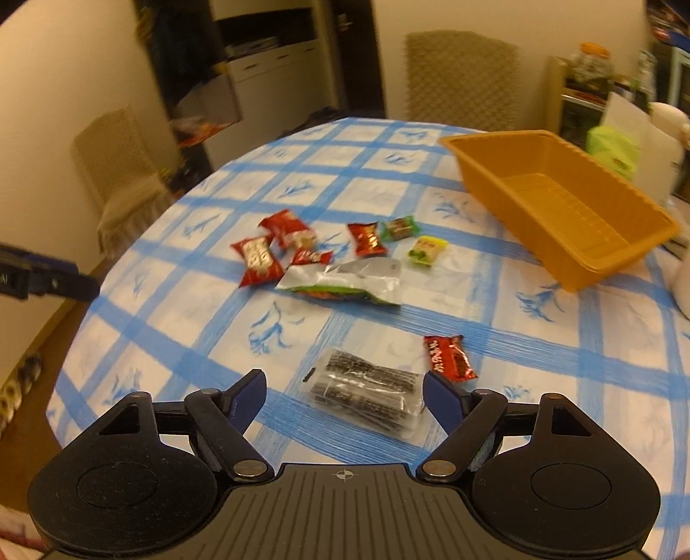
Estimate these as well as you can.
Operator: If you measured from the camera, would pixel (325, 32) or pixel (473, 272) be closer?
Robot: Closer: pixel (473, 272)
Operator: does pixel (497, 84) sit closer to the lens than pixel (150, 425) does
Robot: no
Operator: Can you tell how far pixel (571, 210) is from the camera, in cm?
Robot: Its depth is about 34.2 cm.
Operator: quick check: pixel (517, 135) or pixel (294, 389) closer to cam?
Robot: It looks like pixel (294, 389) is nearer.
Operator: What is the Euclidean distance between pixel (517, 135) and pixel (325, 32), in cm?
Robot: It's about 303.2 cm.
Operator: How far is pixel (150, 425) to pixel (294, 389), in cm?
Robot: 17.9 cm or so.
